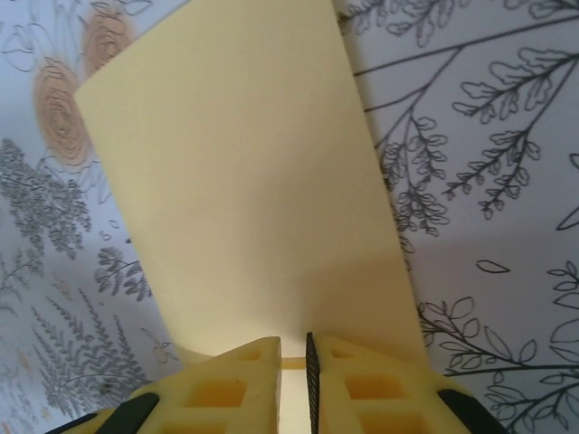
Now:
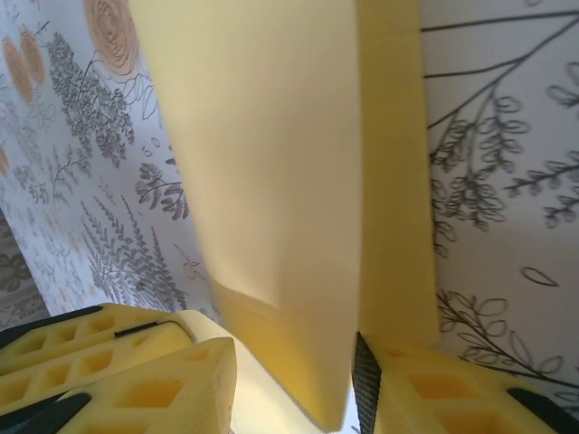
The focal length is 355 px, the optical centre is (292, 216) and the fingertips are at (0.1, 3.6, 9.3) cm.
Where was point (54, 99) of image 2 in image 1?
[2, 203]
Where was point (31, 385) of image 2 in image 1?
out of view
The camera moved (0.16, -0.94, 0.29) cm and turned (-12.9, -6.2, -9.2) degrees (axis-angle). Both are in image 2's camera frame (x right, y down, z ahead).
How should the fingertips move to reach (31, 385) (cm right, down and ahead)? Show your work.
Match in image 1: out of view, so can't triangulate
Depth: about 10.8 cm
Right of the camera: about -8.1 cm
Down from the camera: about 5.2 cm
From the fingertips = (right, down, depth) - fingertips = (-8.1, 5.2, 10.8) - (0.1, 3.6, 9.3) = (-8.2, 1.6, 1.5) cm
Between the fingers? no
